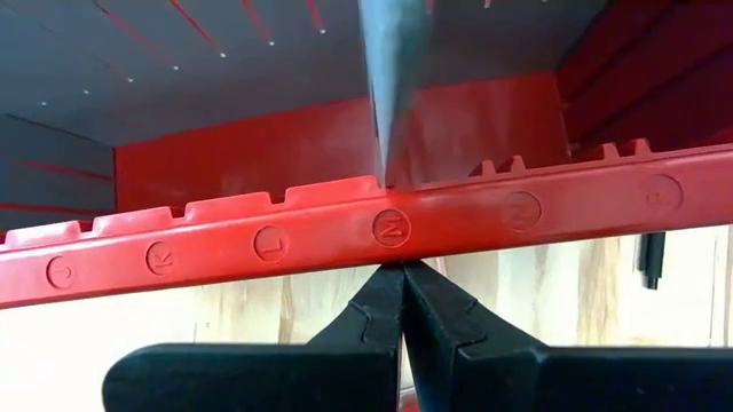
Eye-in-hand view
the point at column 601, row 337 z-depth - 28 cm
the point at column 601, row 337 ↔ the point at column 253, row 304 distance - 28 cm
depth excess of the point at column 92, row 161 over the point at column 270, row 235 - 19 cm
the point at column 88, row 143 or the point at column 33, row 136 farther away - the point at column 88, row 143
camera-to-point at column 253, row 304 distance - 32 cm
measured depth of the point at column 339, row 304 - 31 cm
